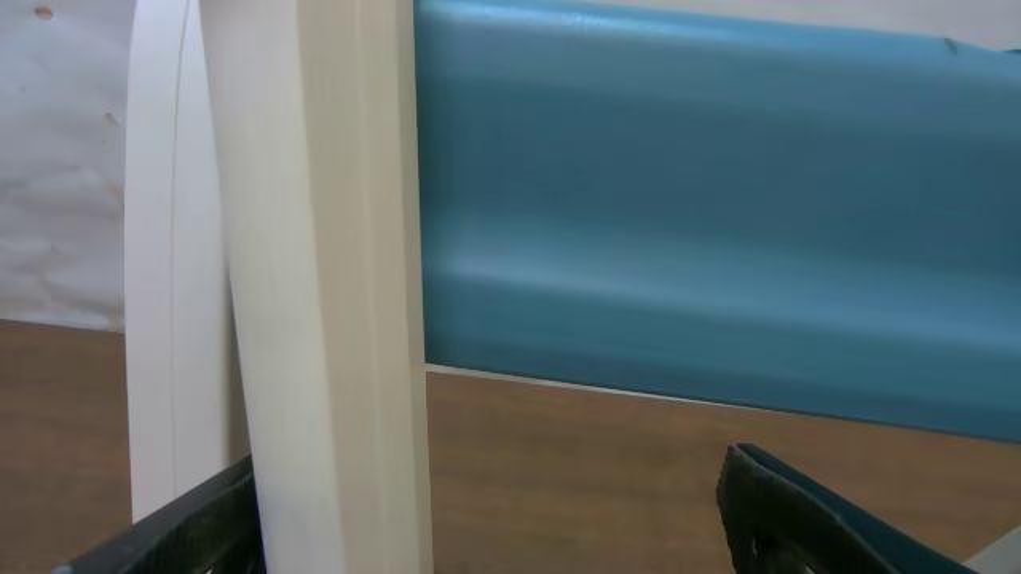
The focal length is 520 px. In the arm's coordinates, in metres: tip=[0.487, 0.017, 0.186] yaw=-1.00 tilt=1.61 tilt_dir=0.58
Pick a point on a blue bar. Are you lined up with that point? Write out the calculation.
Blue bar: at (720, 224)
Where the gripper would land if lowered straight down: below the image
Offset right in the image ≈ 0.038 m
Offset up in the image ≈ 0.023 m
Image right, in the arm's axes = (cos(yaw), sin(yaw)) = (cos(-1.00), sin(-1.00)) = (0.540, -0.841)
Image up, in the arm's axes = (-sin(yaw), cos(yaw)) = (0.841, 0.540)
Move = offset right · image right + offset up · image up = 0.038 · (0.540, -0.841) + 0.023 · (0.841, 0.540) = (0.040, -0.020) m
Target = tip + move = (0.487, 0.017) + (0.040, -0.020) = (0.527, -0.003) m
Distance to move = √(0.040² + (-0.020)²) = 0.045 m
Lined up (within 0.02 m)? 0.045 ≥ 0.02, so no
